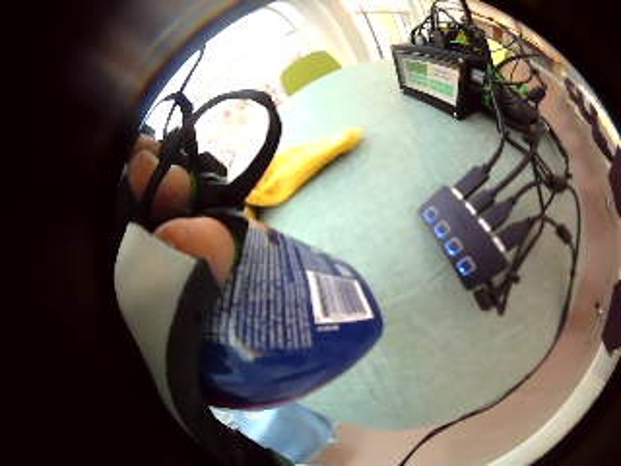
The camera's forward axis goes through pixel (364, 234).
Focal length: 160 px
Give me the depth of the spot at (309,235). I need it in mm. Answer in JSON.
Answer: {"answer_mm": 197}
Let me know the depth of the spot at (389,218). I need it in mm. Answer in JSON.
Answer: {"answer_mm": 167}
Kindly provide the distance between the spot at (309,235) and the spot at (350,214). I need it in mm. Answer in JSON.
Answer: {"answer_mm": 61}
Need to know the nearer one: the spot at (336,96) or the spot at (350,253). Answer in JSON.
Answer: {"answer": "spot at (350,253)"}
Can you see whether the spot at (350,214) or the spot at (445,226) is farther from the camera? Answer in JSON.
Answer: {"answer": "spot at (350,214)"}
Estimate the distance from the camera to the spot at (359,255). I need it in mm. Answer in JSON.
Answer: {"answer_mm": 169}
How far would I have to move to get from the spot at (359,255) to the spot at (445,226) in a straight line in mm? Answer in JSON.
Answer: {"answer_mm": 91}
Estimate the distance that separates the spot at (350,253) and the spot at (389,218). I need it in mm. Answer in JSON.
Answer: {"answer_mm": 56}
